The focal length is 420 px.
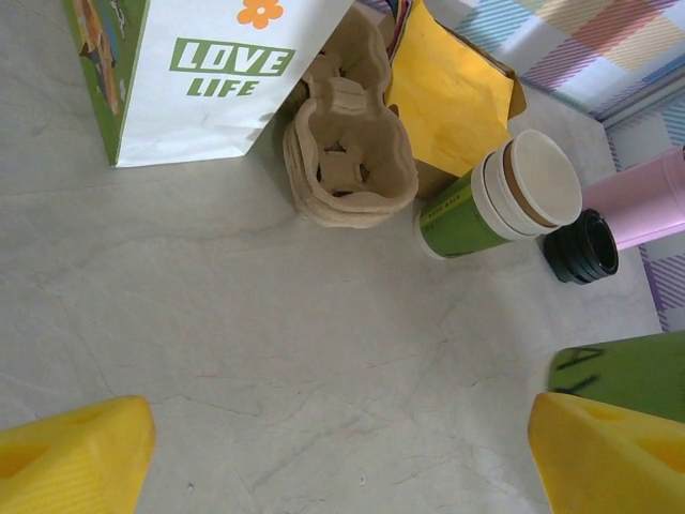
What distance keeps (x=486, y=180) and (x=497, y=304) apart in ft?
0.611

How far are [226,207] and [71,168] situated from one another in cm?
11.4

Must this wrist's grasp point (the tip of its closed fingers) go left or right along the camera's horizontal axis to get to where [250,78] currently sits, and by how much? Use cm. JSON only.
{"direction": "left", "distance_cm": 5.6}

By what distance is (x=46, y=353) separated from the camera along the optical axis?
10.29 inches

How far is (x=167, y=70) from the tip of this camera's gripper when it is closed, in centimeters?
22.2

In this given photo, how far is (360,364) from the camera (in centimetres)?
37.2

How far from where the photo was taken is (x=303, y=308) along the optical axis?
361 millimetres

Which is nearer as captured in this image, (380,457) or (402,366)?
(380,457)

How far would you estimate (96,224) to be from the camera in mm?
299

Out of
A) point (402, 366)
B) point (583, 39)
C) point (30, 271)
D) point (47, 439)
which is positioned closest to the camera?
point (47, 439)

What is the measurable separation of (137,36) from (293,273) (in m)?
0.211

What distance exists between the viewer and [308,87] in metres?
0.350

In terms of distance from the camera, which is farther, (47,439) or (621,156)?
(621,156)

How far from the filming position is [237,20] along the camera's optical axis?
0.220 meters

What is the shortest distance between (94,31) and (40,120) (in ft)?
0.247

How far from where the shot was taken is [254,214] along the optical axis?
0.364m

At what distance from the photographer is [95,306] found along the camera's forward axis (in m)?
0.283

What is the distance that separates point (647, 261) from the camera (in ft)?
2.492

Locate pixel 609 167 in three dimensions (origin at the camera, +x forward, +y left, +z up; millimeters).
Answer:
(756, -496, 165)

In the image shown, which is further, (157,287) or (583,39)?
(583,39)

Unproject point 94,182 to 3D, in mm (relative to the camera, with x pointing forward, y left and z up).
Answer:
(307, 178, 56)

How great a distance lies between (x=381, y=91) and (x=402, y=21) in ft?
0.432

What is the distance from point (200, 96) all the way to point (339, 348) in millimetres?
226

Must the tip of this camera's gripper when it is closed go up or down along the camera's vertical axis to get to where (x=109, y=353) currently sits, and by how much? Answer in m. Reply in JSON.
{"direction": "down", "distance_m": 0.029}

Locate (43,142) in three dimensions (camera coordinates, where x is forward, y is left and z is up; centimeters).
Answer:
(29.7, 20.9, 8.2)

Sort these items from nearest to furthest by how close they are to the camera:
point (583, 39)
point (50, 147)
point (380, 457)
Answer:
point (50, 147) < point (380, 457) < point (583, 39)

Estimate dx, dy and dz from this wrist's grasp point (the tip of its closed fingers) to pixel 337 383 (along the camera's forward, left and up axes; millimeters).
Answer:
(263, 0, -71)
